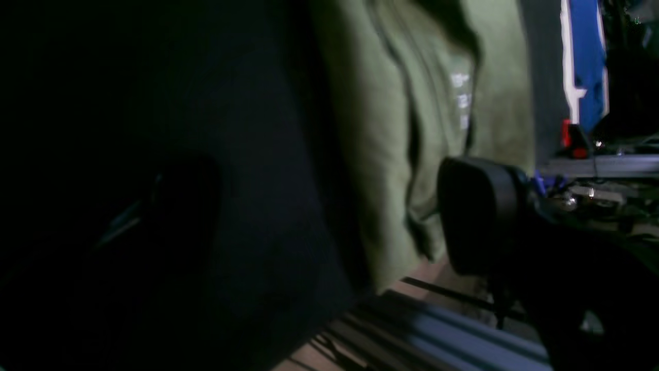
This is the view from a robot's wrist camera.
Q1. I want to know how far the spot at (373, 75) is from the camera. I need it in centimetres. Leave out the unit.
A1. 14.8

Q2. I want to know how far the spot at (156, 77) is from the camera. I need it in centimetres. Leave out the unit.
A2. 10.1

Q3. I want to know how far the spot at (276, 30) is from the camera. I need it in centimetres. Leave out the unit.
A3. 12.8

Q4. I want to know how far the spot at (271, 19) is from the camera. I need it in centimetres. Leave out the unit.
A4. 12.6

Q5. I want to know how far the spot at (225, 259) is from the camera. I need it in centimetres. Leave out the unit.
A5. 11.8

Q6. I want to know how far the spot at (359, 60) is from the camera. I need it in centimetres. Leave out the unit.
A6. 14.3

